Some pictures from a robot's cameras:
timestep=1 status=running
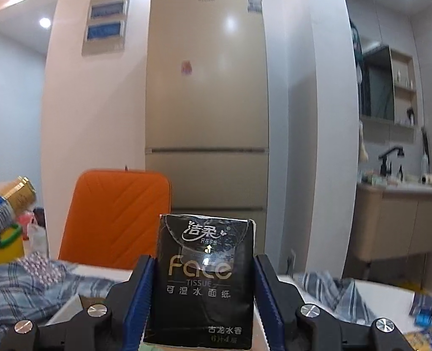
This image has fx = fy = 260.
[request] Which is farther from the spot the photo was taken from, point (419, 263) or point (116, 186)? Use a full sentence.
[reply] As for point (419, 263) and point (116, 186), the farther away is point (419, 263).
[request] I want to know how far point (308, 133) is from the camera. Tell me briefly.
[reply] From the lens, point (308, 133) is about 127.3 cm away.
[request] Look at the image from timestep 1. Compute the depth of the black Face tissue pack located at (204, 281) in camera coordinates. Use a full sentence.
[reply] The picture puts the black Face tissue pack located at (204, 281) at a depth of 9.5 cm.
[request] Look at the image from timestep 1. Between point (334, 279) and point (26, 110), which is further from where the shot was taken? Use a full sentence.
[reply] Between point (26, 110) and point (334, 279), the greater distance from the camera belongs to point (26, 110).
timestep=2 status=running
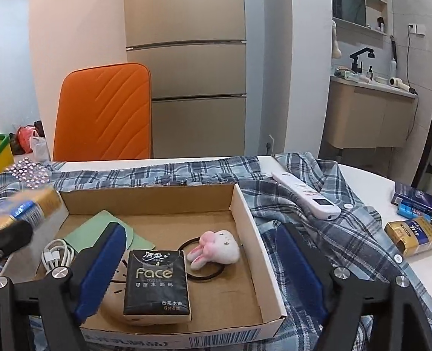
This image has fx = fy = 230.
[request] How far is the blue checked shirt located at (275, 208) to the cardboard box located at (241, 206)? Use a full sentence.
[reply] The distance from the blue checked shirt located at (275, 208) to the cardboard box located at (241, 206) is 6.2 cm.
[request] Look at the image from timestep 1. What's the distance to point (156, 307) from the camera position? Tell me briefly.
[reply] The distance from the camera to point (156, 307) is 9.1 cm.
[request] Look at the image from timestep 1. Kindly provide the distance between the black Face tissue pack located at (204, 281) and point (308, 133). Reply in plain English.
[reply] Straight-line distance, the black Face tissue pack located at (204, 281) to point (308, 133): 129.9 cm.
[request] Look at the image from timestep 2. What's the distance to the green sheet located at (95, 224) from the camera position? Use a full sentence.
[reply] The depth of the green sheet located at (95, 224) is 25.3 cm.
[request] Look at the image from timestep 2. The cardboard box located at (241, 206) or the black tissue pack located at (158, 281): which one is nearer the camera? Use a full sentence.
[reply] Of the cardboard box located at (241, 206) and the black tissue pack located at (158, 281), nearest the camera position is the black tissue pack.
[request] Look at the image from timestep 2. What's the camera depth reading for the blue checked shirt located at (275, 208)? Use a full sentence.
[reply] The blue checked shirt located at (275, 208) is at a depth of 29.3 cm.
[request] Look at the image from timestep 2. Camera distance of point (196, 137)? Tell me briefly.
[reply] The depth of point (196, 137) is 107.8 cm.
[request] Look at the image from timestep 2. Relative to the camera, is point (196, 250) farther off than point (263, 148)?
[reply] no
